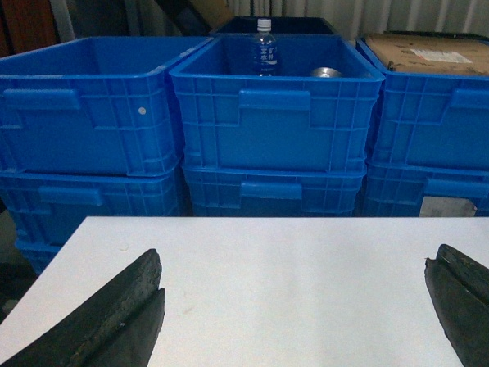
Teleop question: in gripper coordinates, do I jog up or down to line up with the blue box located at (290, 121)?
Down
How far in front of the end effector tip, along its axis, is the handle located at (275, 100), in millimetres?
386 mm
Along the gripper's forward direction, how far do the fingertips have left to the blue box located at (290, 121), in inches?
15.7 in
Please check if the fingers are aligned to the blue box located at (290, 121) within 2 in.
Nope
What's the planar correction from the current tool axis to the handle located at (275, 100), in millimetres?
3 mm right and 72 mm down
